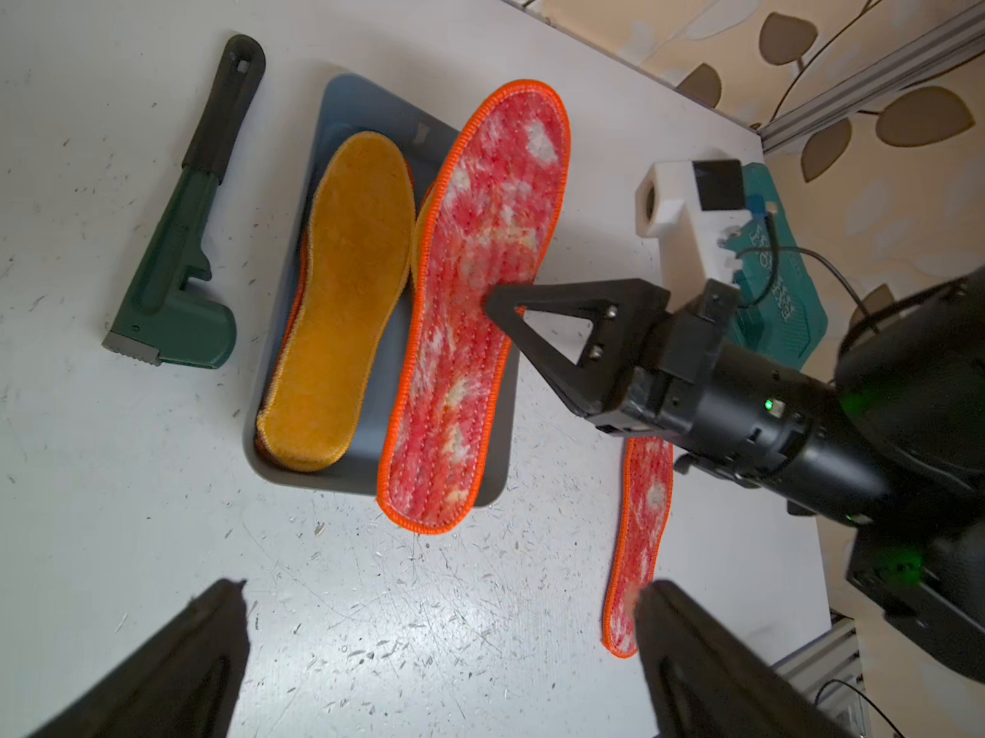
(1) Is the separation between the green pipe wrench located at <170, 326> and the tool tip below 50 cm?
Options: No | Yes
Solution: Yes
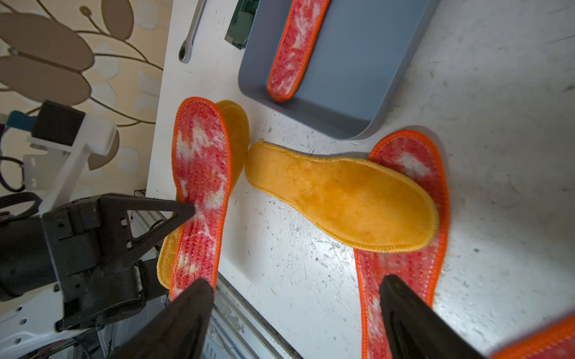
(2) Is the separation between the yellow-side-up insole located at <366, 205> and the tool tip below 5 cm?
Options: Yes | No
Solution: No
